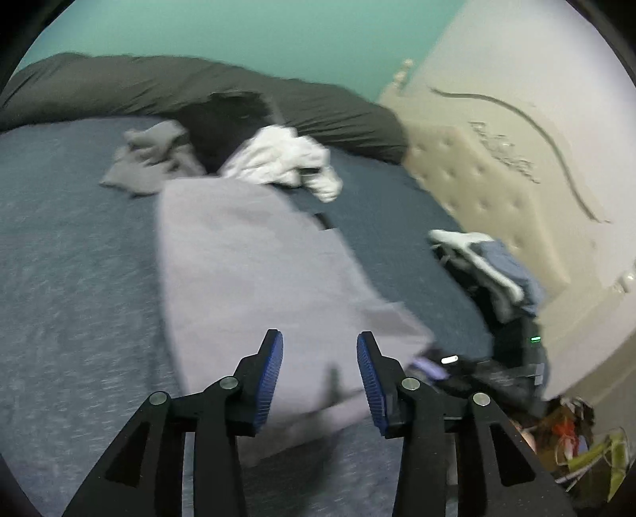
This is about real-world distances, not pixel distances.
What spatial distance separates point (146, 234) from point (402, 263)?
0.465 metres

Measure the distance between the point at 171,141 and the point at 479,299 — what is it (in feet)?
2.511

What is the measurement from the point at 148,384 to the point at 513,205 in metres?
1.046

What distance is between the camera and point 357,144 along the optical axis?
0.843 metres

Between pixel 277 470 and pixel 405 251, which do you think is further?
pixel 405 251

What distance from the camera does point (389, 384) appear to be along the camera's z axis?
7.5 cm

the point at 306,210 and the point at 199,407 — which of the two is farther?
the point at 306,210

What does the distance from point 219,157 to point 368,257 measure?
0.354 meters

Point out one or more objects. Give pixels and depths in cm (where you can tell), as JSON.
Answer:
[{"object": "dark grey comforter", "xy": [119, 87]}, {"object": "blue bedspread", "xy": [59, 246]}, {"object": "tufted headboard", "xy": [489, 191], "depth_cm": 73.7}, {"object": "light grey garment", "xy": [246, 258]}]

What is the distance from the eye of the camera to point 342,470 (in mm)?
178

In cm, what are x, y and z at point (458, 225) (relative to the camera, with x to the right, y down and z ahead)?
(53.8, -16.6, 83.1)

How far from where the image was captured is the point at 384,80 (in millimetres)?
965

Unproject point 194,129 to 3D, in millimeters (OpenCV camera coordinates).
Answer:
(-257, -285, 397)

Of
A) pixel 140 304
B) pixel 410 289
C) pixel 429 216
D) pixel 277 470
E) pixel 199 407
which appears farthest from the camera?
pixel 429 216

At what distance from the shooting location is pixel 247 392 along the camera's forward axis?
71mm

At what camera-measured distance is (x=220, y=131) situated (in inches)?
16.56

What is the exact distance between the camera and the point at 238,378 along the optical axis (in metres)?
0.075

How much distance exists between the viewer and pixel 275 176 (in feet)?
1.608
